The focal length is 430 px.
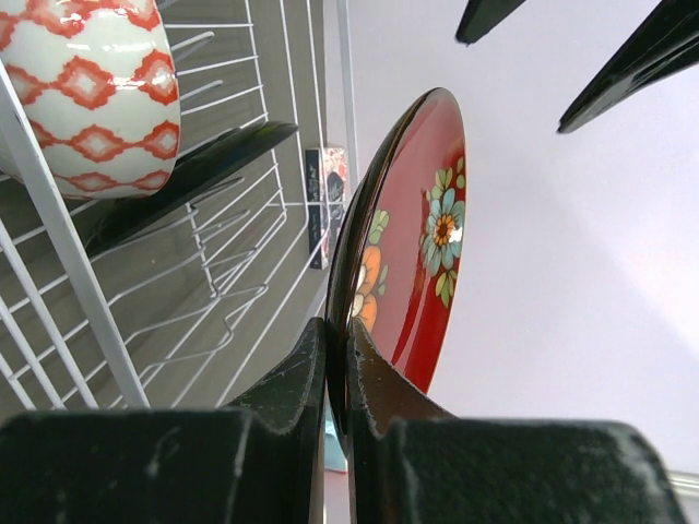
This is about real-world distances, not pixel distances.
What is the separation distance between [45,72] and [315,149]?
602 mm

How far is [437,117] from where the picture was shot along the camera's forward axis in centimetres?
17.9

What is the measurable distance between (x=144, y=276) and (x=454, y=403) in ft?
2.40

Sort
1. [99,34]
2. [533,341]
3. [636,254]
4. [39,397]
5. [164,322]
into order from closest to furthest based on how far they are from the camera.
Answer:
1. [99,34]
2. [39,397]
3. [164,322]
4. [636,254]
5. [533,341]

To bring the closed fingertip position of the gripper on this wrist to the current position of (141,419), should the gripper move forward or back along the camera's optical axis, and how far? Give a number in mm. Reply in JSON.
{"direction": "back", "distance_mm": 116}

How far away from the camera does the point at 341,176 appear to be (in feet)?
2.59

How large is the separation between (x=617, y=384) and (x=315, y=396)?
0.91 meters

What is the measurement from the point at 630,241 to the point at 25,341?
82.6 cm

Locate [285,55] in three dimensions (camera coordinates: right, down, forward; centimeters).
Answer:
(-8.7, -28.7, 58.0)

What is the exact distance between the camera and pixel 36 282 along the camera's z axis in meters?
0.24

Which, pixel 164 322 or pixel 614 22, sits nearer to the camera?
pixel 164 322

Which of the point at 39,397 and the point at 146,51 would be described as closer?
the point at 146,51

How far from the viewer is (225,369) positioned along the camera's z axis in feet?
1.50

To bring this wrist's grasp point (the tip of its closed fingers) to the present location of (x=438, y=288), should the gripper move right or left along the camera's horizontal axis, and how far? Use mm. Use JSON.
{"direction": "right", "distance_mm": 55}

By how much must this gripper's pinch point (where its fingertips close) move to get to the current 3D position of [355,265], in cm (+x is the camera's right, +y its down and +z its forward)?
(0.6, -2.0, -2.3)

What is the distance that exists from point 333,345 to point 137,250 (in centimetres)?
25.8

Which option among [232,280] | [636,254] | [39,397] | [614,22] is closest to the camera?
[39,397]

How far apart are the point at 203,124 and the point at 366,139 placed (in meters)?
0.43

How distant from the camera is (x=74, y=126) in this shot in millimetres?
145

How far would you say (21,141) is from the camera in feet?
0.45

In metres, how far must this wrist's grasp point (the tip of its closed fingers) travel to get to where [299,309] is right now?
0.54

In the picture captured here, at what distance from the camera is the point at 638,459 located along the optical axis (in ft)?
0.11

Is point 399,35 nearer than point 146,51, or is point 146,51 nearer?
point 146,51

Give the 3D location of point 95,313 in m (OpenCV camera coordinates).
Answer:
(-0.093, 0.018, 0.156)

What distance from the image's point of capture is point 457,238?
0.25 meters

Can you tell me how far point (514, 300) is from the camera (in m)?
0.80

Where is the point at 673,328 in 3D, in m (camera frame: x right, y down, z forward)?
(0.574, 0.110, 0.749)
